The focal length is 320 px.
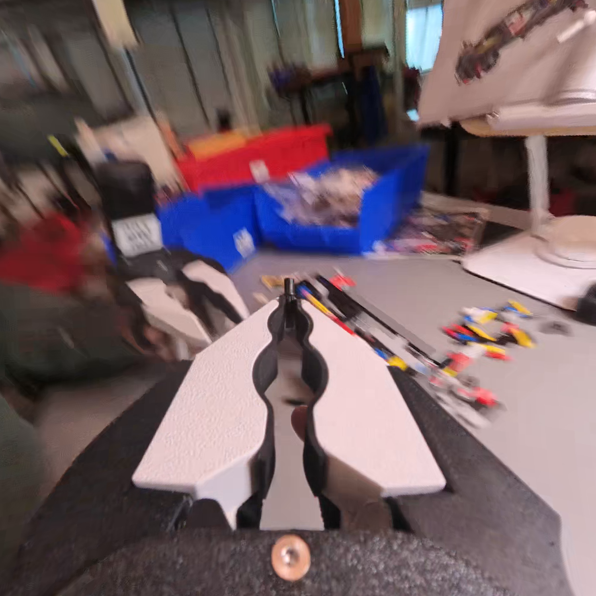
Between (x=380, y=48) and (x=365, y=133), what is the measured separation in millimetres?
657

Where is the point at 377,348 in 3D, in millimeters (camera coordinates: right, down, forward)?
(67, 45, 270)

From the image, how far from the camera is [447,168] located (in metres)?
2.303

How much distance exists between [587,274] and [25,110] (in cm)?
596.0

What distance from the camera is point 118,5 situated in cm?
275.1

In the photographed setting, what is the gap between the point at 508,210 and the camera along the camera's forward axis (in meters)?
0.572

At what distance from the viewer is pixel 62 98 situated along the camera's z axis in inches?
181.97

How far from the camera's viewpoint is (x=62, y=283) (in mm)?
846

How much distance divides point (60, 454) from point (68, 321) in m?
0.145

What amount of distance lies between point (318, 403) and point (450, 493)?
0.109ft

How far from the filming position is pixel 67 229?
1.113 metres

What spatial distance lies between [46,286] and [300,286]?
799 millimetres

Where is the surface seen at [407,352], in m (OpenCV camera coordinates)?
(0.087, 0.046, 0.255)

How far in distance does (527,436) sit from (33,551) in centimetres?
27.8

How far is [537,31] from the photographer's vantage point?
1.180 feet

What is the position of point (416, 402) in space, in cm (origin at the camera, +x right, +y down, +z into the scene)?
(3.0, 2.7, 8.0)

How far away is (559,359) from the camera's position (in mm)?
278

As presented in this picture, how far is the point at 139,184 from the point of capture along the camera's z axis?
0.283m
